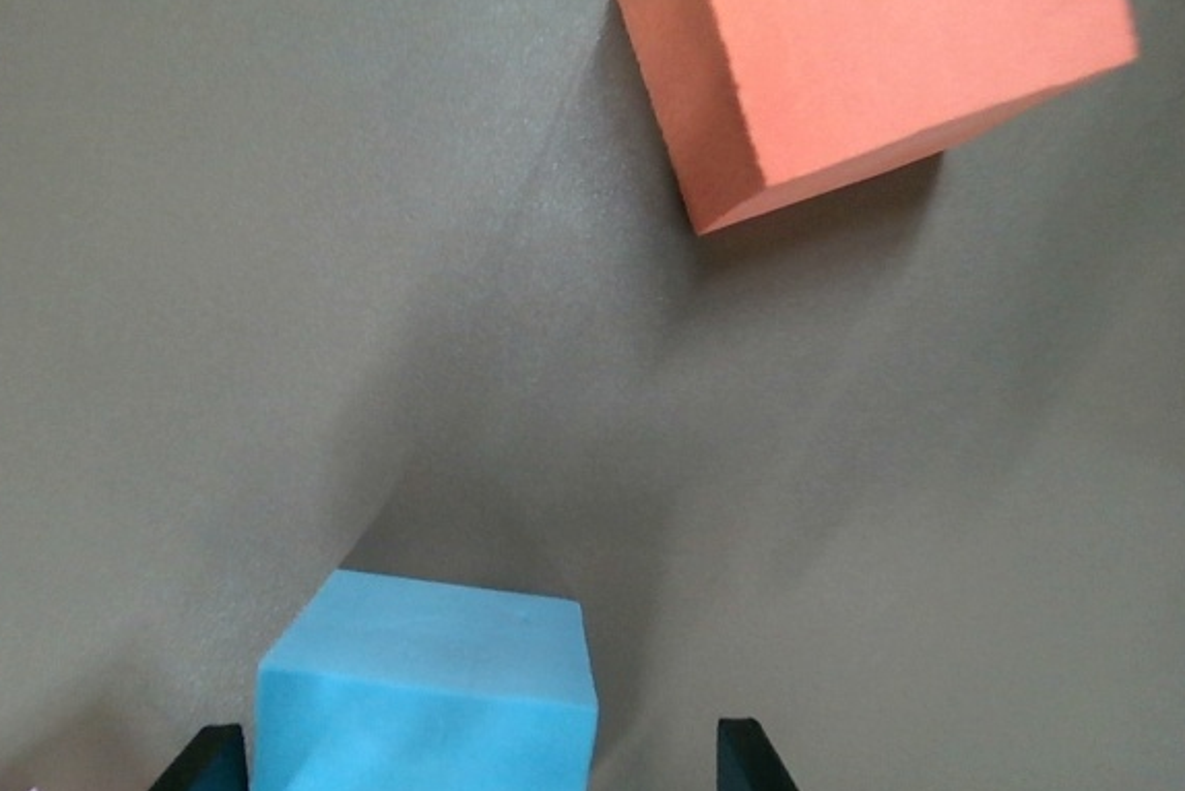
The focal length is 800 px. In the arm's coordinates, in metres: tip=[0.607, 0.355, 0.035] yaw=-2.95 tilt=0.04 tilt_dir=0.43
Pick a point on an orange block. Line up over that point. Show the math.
Orange block: pixel (859, 69)
Where the gripper would land: (482, 734)
Offset right in the image ≈ 0.065 m
Offset up in the image ≈ 0.123 m
Image right, in the arm's axes = (cos(yaw), sin(yaw)) = (cos(-2.95), sin(-2.95)) = (-0.982, -0.190)
Image up, in the arm's axes = (-sin(yaw), cos(yaw)) = (0.190, -0.982)
Move = offset right × image right + offset up × image up = 0.065 × (-0.982, -0.190) + 0.123 × (0.190, -0.982) = (-0.040, -0.133) m
Goal = tip + move = (0.607, 0.355) + (-0.040, -0.133) = (0.567, 0.222) m
Length of the move = √((-0.040)² + (-0.133)²) = 0.139 m
Lined up to begin with (within 0.02 m)? 0.139 ≥ 0.02, so no
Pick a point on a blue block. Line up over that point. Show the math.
Blue block: pixel (426, 750)
Where the gripper would land: (482, 734)
Offset right in the image ≈ -0.008 m
Offset up in the image ≈ 0.009 m
Image right, in the arm's axes = (cos(yaw), sin(yaw)) = (cos(-2.95), sin(-2.95)) = (-0.982, -0.190)
Image up, in the arm's axes = (-sin(yaw), cos(yaw)) = (0.190, -0.982)
Move = offset right × image right + offset up × image up = -0.008 × (-0.982, -0.190) + 0.009 × (0.190, -0.982) = (0.010, -0.007) m
Goal = tip + move = (0.607, 0.355) + (0.010, -0.007) = (0.617, 0.348) m
Length of the move = √(0.010² + (-0.007)²) = 0.012 m
Lined up to begin with (within 0.02 m)? 0.012 < 0.02, so yes
